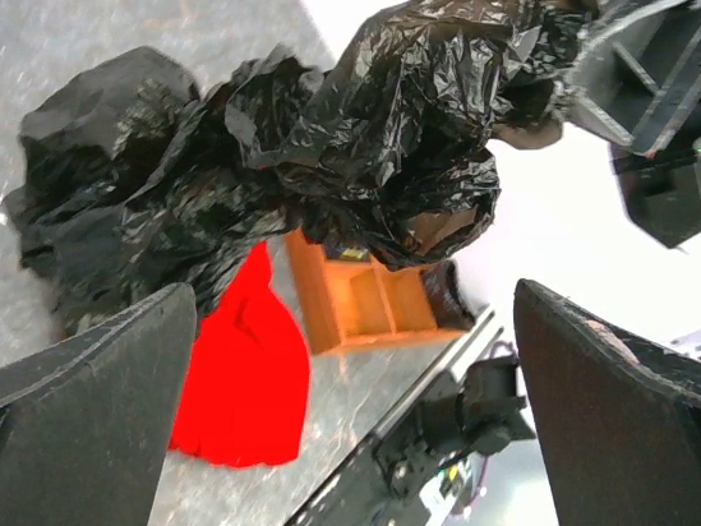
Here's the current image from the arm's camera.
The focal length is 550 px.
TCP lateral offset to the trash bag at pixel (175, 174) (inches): left: 2.7
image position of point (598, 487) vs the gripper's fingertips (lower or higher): lower
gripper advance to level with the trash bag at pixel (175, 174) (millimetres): 70
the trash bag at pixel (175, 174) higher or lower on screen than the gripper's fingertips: higher
